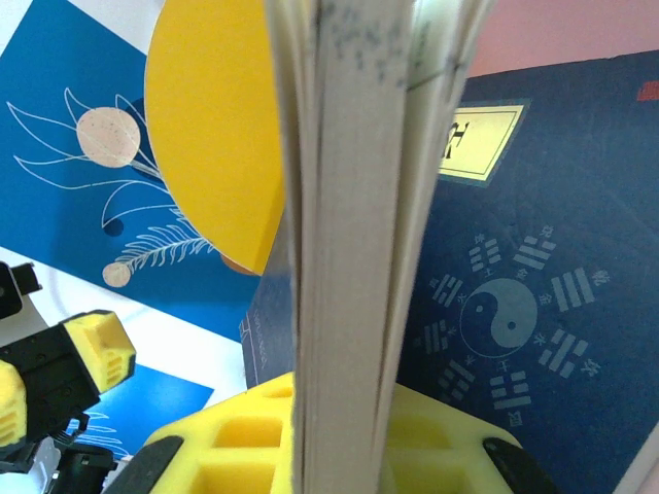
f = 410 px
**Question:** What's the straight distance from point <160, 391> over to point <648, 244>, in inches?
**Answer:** 37.4

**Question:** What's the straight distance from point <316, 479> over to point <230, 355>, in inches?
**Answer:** 36.2

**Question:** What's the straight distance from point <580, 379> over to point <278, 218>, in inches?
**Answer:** 6.7

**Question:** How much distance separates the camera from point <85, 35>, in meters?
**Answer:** 0.657

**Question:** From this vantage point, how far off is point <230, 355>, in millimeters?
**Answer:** 915

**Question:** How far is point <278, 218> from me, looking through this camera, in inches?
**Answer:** 9.1

